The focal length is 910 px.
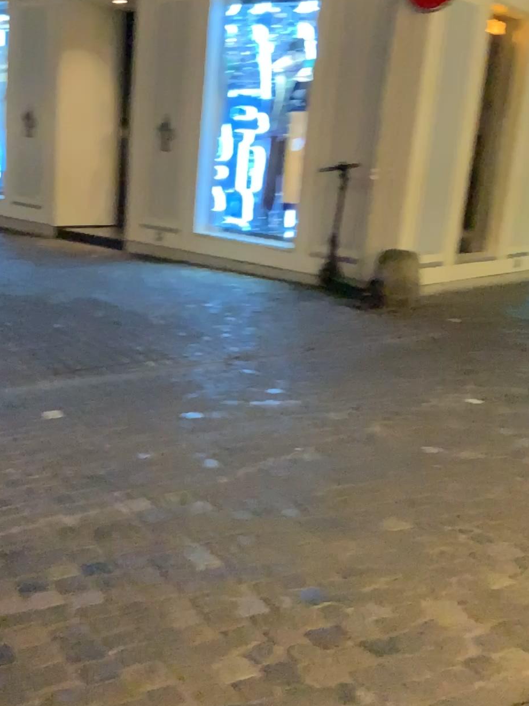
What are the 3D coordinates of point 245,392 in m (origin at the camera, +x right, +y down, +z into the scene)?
(-0.10, 0.21, 4.95)

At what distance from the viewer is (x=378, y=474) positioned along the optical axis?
3901mm

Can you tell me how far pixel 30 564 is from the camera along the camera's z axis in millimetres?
2812

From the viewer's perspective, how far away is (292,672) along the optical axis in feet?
7.87

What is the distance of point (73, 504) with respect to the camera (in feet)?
10.8

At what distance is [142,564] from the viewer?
290cm

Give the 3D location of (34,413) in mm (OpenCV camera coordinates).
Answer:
(-1093, 290, 4302)

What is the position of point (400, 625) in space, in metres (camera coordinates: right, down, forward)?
(0.40, 0.80, 2.69)

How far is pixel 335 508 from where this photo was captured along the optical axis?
3501 millimetres

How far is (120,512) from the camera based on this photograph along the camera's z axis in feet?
10.7

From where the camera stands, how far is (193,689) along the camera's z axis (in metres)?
2.28

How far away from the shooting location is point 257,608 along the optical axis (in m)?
2.71
